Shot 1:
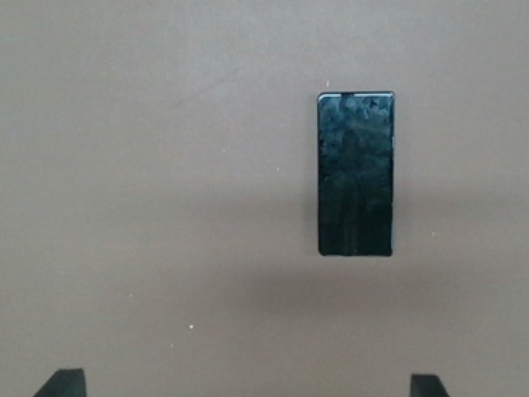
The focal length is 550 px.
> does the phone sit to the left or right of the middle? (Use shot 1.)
right
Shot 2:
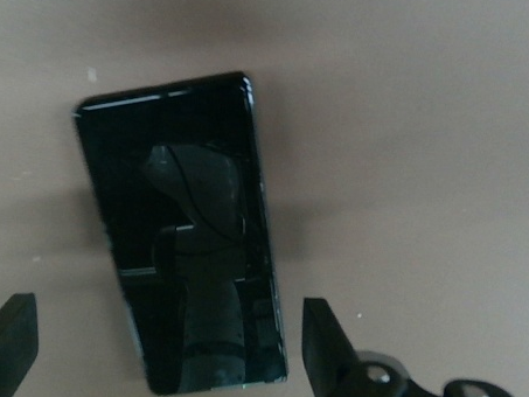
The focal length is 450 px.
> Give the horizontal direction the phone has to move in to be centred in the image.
right
